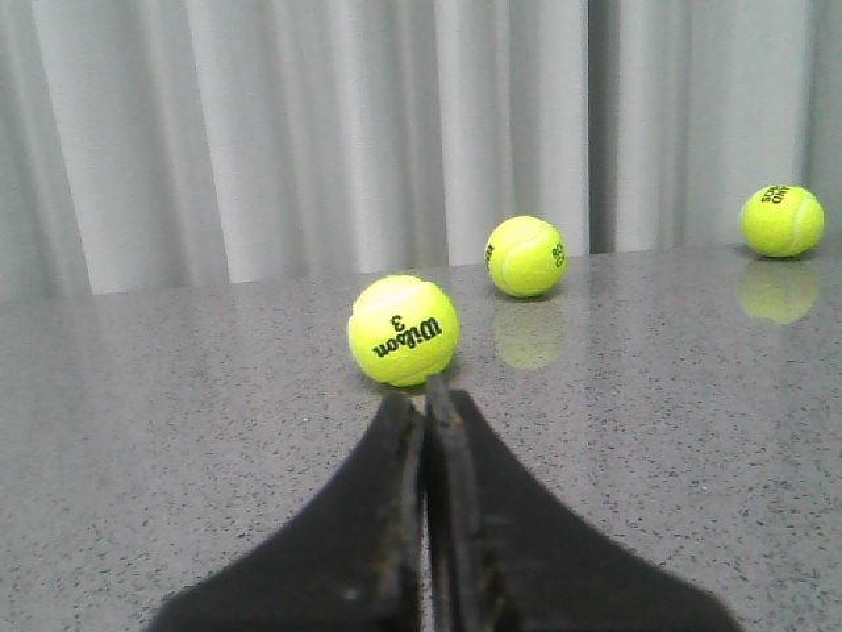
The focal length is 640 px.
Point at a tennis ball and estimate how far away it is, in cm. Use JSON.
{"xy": [404, 321], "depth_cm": 37.1}
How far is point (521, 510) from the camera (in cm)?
7.4
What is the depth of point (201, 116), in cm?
63.0
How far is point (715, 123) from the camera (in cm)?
66.1
